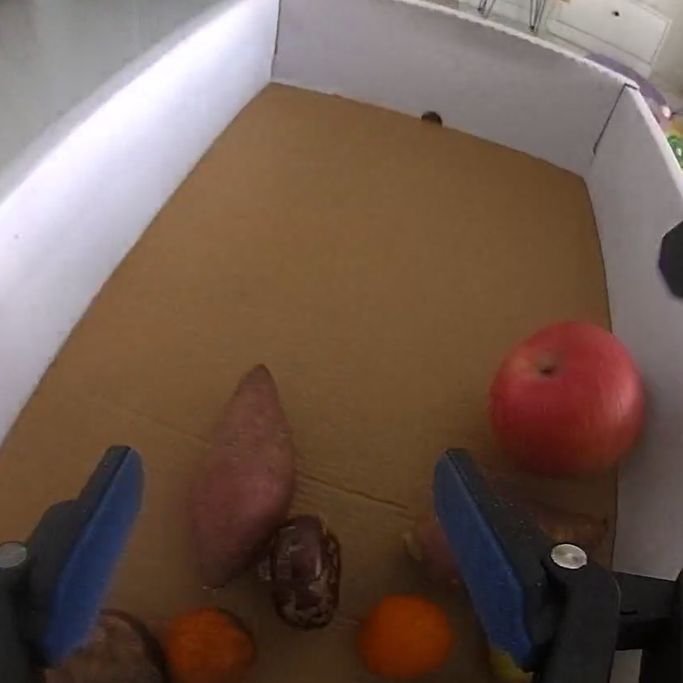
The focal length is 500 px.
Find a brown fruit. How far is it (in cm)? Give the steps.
Position in the image: (243, 487)
Endpoints: (202, 462), (290, 499)
Size in the image = sqrt((290 - 202)^2 + (499 - 462)^2) = 95 px
Physical size: about 3.4 cm
Distance from the camera = focal length * physical size / size in the image = 500 * 3.4 / 95 = 17.9 cm
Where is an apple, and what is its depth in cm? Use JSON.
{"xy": [568, 392], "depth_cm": 16.7}
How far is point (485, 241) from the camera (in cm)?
29.5
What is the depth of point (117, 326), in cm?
23.6
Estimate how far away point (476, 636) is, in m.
0.164
